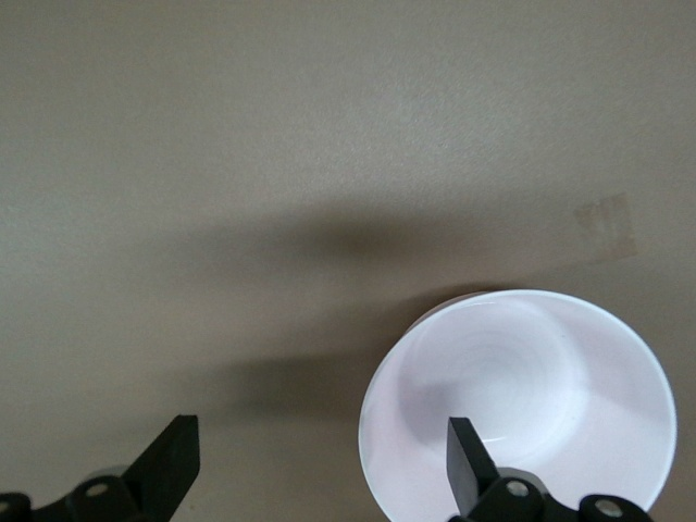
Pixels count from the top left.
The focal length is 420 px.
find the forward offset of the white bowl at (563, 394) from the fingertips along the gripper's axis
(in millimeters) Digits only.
37
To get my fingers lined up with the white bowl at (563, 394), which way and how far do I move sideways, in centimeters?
right 11.3
